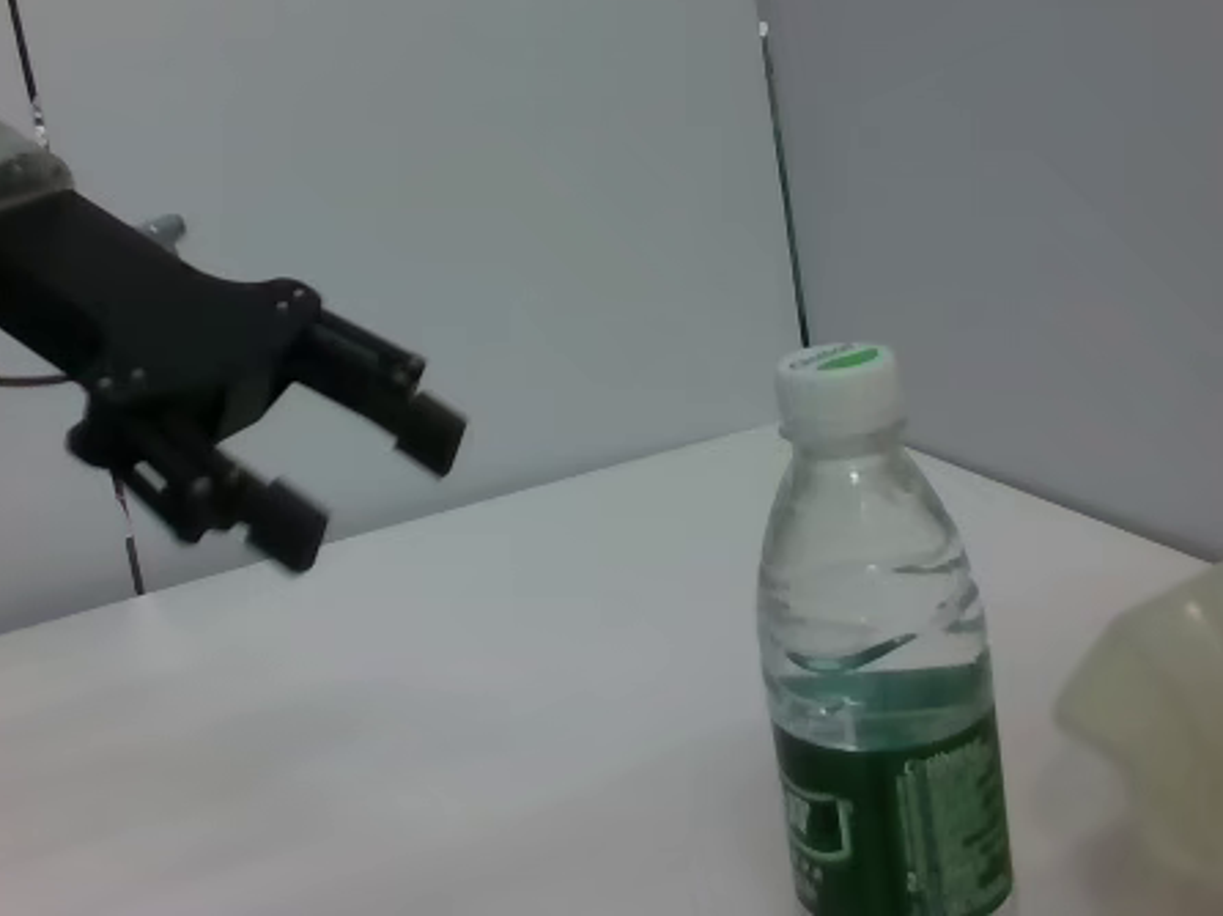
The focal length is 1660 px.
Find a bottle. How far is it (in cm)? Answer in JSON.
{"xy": [873, 615], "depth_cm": 42.8}
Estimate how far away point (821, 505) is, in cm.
43.4
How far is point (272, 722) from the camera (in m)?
0.69
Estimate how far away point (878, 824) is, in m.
0.43
